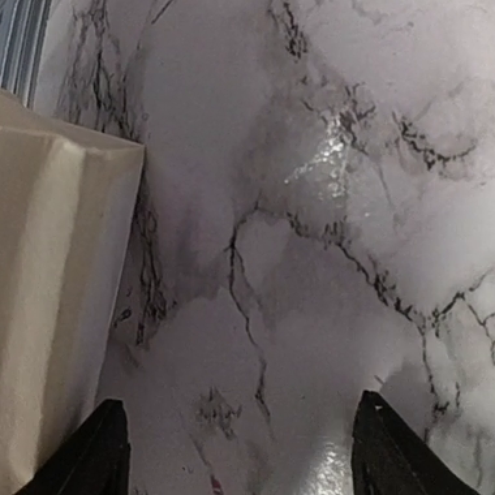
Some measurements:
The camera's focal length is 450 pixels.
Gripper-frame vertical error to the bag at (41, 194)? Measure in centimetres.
5.3 up

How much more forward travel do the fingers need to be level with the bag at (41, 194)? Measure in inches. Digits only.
0.4

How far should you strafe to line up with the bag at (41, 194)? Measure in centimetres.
3.8 to the left

